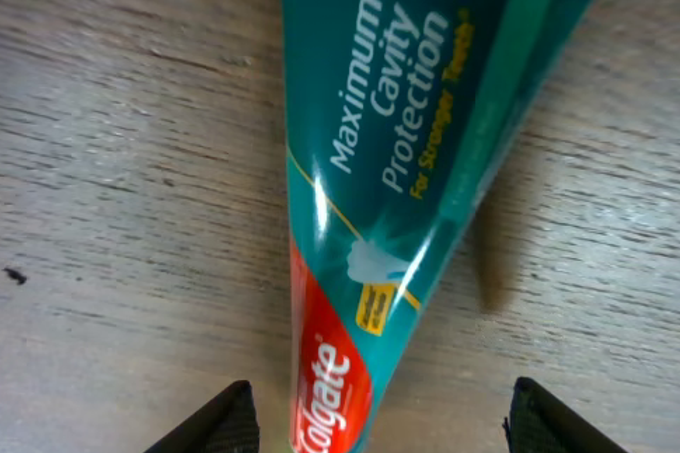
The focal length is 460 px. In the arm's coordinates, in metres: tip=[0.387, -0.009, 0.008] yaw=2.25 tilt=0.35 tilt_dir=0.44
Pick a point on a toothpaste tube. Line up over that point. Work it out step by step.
Toothpaste tube: at (418, 63)
Where the gripper would land: (382, 403)
Error right in the image ≈ 0.004 m
Error up in the image ≈ 0.072 m
Image right, in the arm's axes = (cos(yaw), sin(yaw)) = (cos(2.25), sin(2.25)) = (-0.628, 0.778)
Image up, in the arm's axes = (-sin(yaw), cos(yaw)) = (-0.778, -0.628)
Move = error right × image right + error up × image up = 0.004 × (-0.628, 0.778) + 0.072 × (-0.778, -0.628) = (-0.059, -0.042) m
New position = tip + move = (0.387, -0.009) + (-0.059, -0.042) = (0.328, -0.051) m
Distance to move = √((-0.059)² + (-0.042)²) = 0.072 m
Lined up before moving (within 0.02 m)? 0.072 ≥ 0.02, so no
